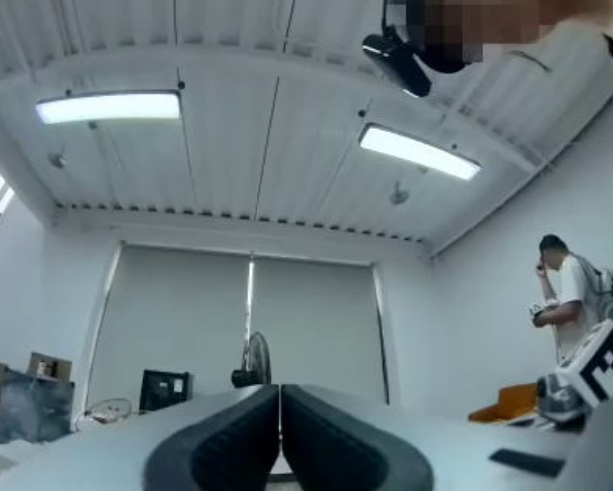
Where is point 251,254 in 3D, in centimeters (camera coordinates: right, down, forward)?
(-70.2, 11.7, 295.5)

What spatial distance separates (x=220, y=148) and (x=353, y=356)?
8.855ft

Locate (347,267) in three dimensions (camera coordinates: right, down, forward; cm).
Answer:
(57.8, 30.6, 331.3)

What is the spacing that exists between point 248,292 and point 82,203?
249.4cm

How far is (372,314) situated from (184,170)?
9.324 ft

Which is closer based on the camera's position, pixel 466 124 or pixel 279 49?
pixel 279 49

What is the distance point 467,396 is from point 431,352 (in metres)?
0.781

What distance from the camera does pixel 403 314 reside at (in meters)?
2.969

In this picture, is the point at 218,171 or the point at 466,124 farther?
the point at 218,171

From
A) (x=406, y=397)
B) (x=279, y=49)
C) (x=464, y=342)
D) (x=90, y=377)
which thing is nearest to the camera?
(x=279, y=49)

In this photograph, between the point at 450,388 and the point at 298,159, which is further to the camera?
the point at 450,388

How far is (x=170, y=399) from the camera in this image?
4.655 ft

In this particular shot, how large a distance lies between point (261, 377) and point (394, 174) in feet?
7.546

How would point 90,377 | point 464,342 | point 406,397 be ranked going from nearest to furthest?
point 90,377
point 406,397
point 464,342

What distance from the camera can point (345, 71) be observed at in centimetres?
143.8

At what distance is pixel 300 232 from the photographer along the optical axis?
300.0 cm

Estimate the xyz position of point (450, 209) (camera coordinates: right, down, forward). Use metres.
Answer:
(1.874, -0.486, 2.877)

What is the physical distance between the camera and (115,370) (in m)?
1.796

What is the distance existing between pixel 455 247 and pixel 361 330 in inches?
74.28

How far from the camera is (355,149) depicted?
209.8 cm

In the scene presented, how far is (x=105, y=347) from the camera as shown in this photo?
187.4cm

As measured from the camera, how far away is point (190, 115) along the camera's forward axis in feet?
5.398

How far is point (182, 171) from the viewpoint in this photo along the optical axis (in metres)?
2.123
